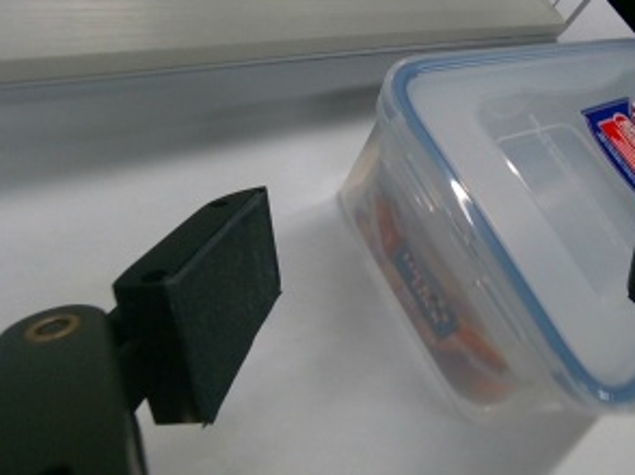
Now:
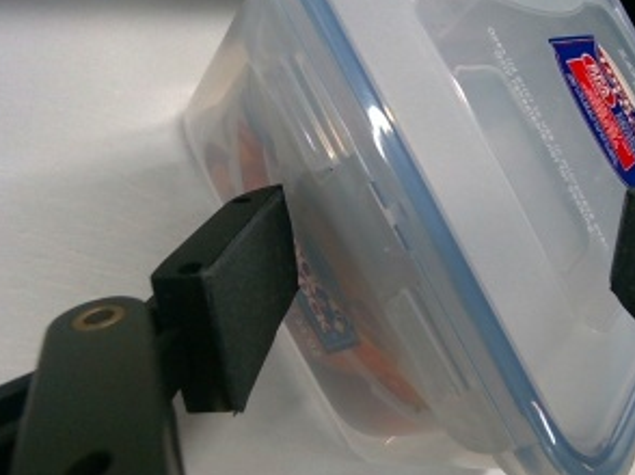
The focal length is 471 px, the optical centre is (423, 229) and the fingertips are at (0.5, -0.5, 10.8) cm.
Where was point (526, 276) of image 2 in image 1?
[562, 272]
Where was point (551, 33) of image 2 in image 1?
[585, 105]
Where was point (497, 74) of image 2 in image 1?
[538, 145]
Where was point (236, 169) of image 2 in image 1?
[375, 223]
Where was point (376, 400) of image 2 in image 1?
[474, 368]
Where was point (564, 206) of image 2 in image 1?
[595, 226]
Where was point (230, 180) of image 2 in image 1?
[371, 230]
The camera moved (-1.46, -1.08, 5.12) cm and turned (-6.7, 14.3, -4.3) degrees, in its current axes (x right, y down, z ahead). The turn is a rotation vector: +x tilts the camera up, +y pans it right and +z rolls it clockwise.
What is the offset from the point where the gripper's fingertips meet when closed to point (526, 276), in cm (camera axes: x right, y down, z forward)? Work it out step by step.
Match in image 1: (562, 272)
Lens distortion: small
Without the rotation = (562, 272) rotated by (6.7, -14.3, 4.3) degrees = (439, 221)
Shift in x = 439 - 526 = -87 px
Pixels from centre = 439 - 423 = 16 px
Depth = (focal length * move right - pixels from centre * move ahead) / shift = (471 * (-1.46) - 16 * 5.12) / (-87) = (-687.66 - 81.92) / (-87) = -769.58 / (-87) = 8.8 cm
Right of the camera = (x - centre x) * depth / focal length = (526 - 423) * 8.8 / 471 = 1.9 cm
Down from the camera = (y - centre y) * depth / focal length = (276 - 229) * 8.8 / 471 = 0.9 cm
From the fingertips = (right, down, depth) - fingertips = (1.9, 0.9, 8.8) - (0.5, -0.5, 10.8) = (1.4, 1.4, -2.0) cm
Between the fingers? yes
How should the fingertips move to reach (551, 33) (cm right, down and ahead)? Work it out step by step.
Match in image 1: (585, 105)
Lens distortion: small
Without the rotation = (585, 105) rotated by (6.7, -14.3, 4.3) degrees = (476, 61)
Shift in x = 476 - 551 = -75 px
Pixels from centre = 476 - 423 = 53 px
Depth = (focal length * move right - pixels from centre * move ahead) / shift = (471 * (-1.46) - 53 * 5.12) / (-75) = (-687.66 - 271.36) / (-75) = -959.02 / (-75) = 12.8 cm
Right of the camera = (x - centre x) * depth / focal length = (551 - 423) * 12.8 / 471 = 3.5 cm
Down from the camera = (y - centre y) * depth / focal length = (33 - 229) * 12.8 / 471 = -5.3 cm
From the fingertips = (right, down, depth) - fingertips = (3.5, -5.3, 12.8) - (0.5, -0.5, 10.8) = (3.0, -4.8, 2.0) cm
Between the fingers? no
